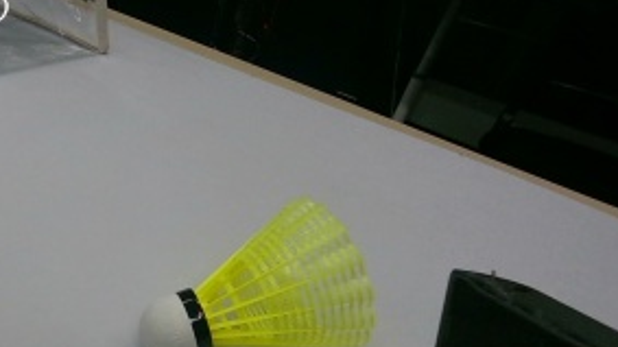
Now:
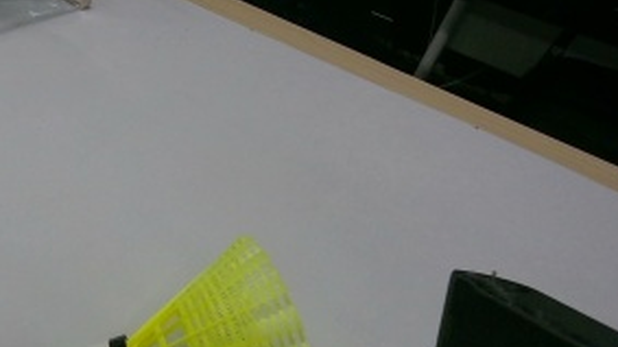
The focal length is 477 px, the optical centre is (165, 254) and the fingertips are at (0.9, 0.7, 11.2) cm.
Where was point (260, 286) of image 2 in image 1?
[320, 230]
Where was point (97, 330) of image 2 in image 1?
[154, 292]
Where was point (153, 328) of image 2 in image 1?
[218, 278]
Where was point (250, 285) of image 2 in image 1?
[310, 230]
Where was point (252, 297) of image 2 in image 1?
[313, 239]
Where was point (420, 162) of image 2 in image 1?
[419, 178]
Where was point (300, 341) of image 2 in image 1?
[360, 275]
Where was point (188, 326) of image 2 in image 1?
[254, 271]
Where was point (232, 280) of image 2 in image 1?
[292, 229]
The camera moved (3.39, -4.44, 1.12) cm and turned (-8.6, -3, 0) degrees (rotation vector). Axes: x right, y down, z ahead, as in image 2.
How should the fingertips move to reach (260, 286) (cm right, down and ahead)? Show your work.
In image 1: (320, 230)
Lens distortion: small
Without the rotation = (320, 230) rotated by (8.6, 3, 0) degrees = (351, 156)
Disparity in y = 156 - 286 = -130 px
Pixels from centre = 156 - 254 = -98 px
Depth = (focal length * move down - pixels from centre * move ahead) / disparity = (477 * (-4.44) - (-98) * 1.12) / (-130) = (-2117.88 - (-109.76)) / (-130) = -2008.12 / (-130) = 15.4 cm
Right of the camera = (x - centre x) * depth / focal length = (260 - 165) * 15.4 / 477 = 3.1 cm
Down from the camera = (y - centre y) * depth / focal length = (286 - 254) * 15.4 / 477 = 1.0 cm
Offset = (right, down, depth) - fingertips = (3.1, 1.0, 15.4) - (0.9, 0.7, 11.2) = (2.2, 0.3, 4.2) cm
Would closing now pinch that exact spot? no
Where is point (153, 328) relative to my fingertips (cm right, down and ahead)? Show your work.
In image 1: (218, 278)
Lens distortion: small
Without the rotation = (218, 278) rotated by (8.6, 3, 0) degrees = (244, 206)
Disparity in y = 206 - 328 = -122 px
Pixels from centre = 206 - 254 = -48 px
Depth = (focal length * move down - pixels from centre * move ahead) / disparity = (477 * (-4.44) - (-48) * 1.12) / (-122) = (-2117.88 - (-53.76)) / (-122) = -2064.12 / (-122) = 16.9 cm
Right of the camera = (x - centre x) * depth / focal length = (153 - 165) * 16.9 / 477 = -0.4 cm
Down from the camera = (y - centre y) * depth / focal length = (328 - 254) * 16.9 / 477 = 2.6 cm
Offset = (right, down, depth) - fingertips = (-0.4, 2.6, 16.9) - (0.9, 0.7, 11.2) = (-1.3, 1.9, 5.7) cm
Would closing now pinch that exact spot? no
